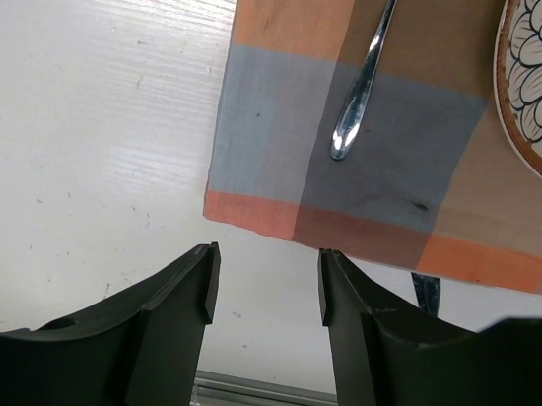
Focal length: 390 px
* **the silver metal fork fingertip range:** 14.7 centimetres.
